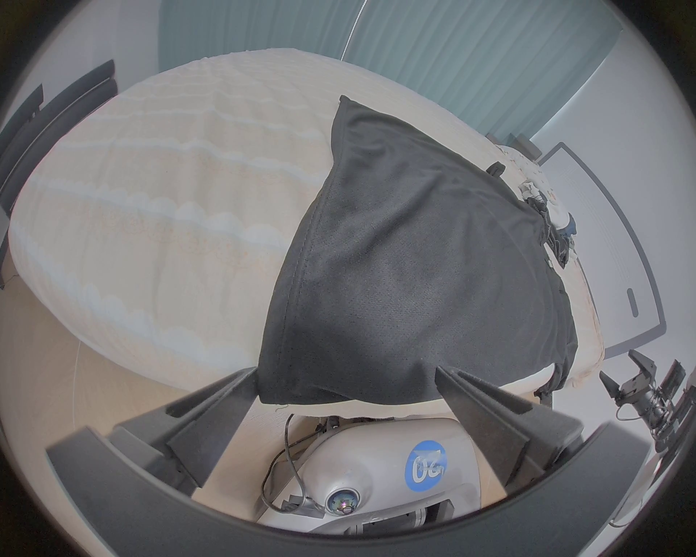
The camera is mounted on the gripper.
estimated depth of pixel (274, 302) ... 0.097 metres
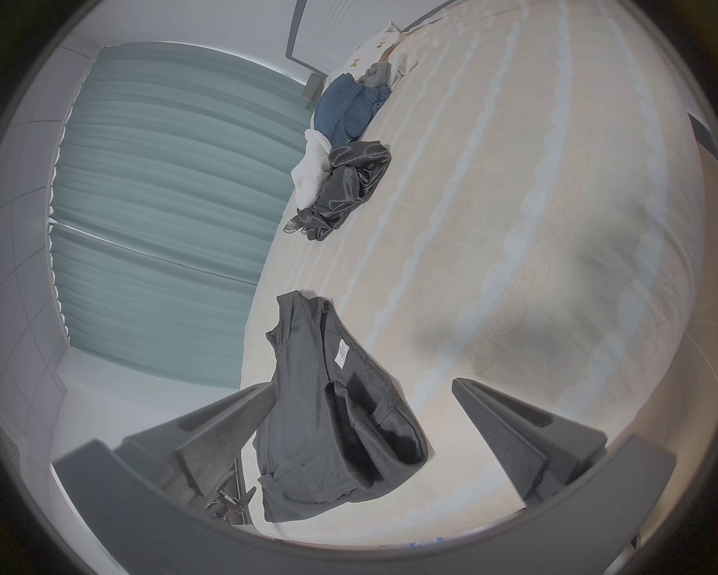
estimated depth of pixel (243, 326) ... 1.835 metres
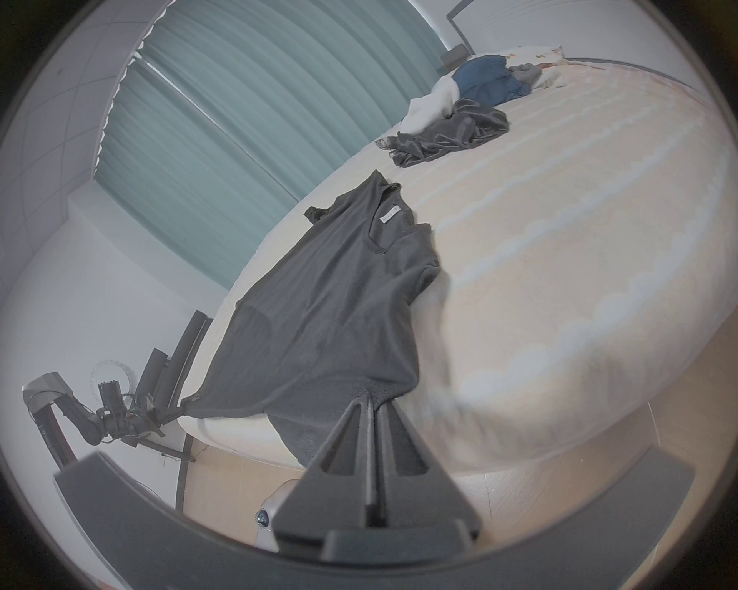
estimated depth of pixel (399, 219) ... 0.236 metres
